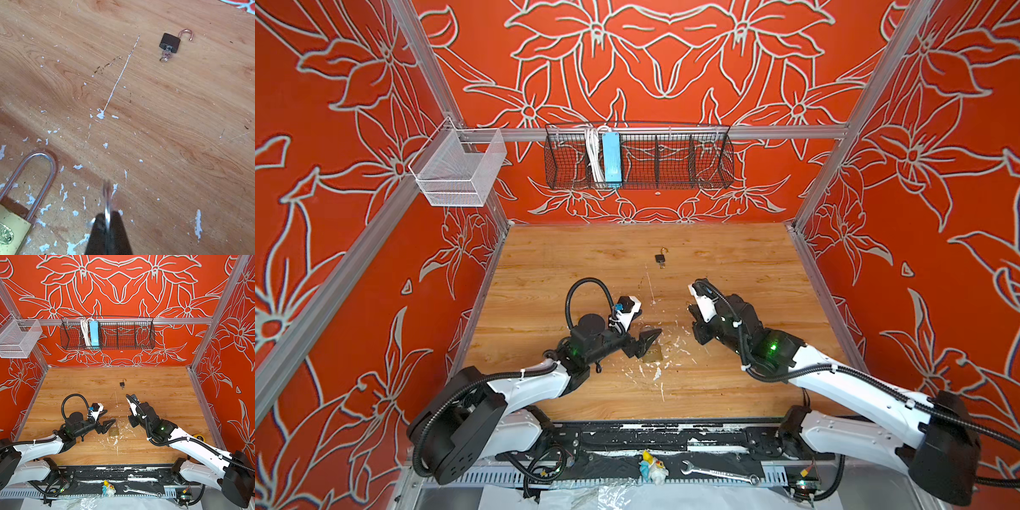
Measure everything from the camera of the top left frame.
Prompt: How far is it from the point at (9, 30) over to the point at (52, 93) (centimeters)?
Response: 15.9 cm

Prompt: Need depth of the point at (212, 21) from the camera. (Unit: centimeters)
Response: 43.9 cm

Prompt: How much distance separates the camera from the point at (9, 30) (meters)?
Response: 0.369 m

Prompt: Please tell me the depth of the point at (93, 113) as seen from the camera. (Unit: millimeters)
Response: 322 mm

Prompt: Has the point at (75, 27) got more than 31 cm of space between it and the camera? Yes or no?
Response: Yes

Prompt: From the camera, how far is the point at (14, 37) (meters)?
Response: 0.364 m

